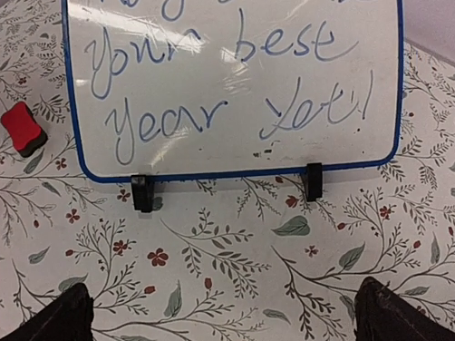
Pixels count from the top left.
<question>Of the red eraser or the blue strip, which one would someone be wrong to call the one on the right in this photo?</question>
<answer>the red eraser</answer>
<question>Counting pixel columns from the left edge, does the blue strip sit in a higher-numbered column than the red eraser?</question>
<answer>yes</answer>
